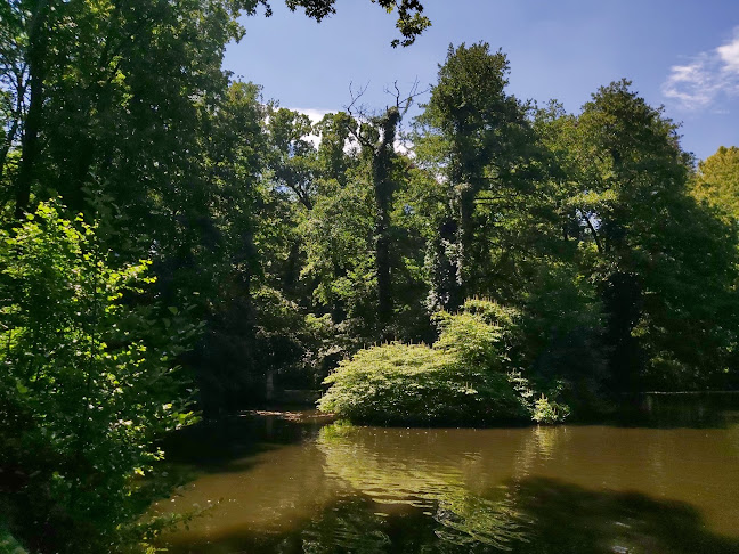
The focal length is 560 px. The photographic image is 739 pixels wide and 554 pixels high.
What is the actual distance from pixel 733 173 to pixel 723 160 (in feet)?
13.3

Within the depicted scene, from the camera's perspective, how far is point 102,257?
534 centimetres

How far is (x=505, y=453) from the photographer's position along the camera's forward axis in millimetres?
12109

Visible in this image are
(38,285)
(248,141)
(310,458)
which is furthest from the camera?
(248,141)

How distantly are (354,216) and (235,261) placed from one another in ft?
25.5

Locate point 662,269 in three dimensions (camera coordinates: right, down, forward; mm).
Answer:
(13136, -333, 24969)

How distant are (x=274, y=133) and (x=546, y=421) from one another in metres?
29.8

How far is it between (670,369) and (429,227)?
13.5 metres

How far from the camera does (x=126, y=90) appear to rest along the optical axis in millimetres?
17406

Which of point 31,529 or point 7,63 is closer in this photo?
point 31,529

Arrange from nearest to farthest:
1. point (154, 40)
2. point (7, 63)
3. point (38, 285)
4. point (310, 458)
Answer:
point (38, 285) → point (310, 458) → point (7, 63) → point (154, 40)

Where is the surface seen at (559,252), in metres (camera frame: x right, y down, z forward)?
(8.31, -1.07, 24.33)

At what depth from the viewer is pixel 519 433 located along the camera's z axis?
1505 cm

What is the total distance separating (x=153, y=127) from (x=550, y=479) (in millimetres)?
14017

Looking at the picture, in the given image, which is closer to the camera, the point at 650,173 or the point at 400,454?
the point at 400,454

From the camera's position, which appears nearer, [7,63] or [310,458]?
[310,458]

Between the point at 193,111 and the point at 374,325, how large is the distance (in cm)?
1280

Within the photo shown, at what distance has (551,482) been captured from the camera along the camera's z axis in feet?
30.8

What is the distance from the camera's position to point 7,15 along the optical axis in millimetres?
12023

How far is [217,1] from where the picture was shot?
781 inches

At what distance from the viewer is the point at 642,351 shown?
24922 mm

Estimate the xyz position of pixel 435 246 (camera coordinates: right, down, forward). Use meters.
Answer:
(2.95, -1.36, 24.98)

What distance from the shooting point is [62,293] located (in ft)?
16.5
